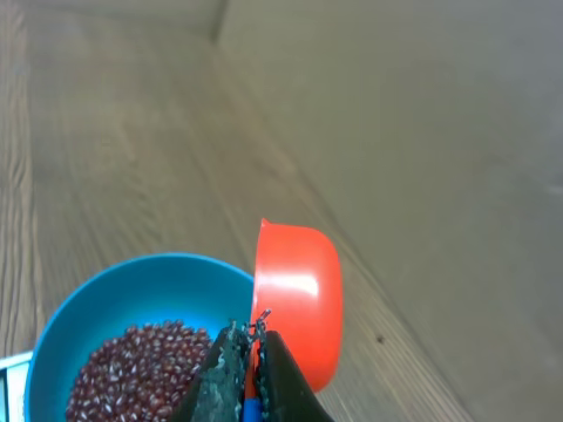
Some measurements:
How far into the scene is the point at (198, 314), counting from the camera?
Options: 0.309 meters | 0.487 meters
0.309 meters

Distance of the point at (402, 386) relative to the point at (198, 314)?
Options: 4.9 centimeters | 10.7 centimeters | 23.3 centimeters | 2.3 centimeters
23.3 centimeters

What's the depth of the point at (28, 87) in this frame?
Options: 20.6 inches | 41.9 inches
20.6 inches

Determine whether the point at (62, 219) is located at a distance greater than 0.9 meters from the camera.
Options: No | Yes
No

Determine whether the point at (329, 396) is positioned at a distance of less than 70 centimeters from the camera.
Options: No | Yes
Yes

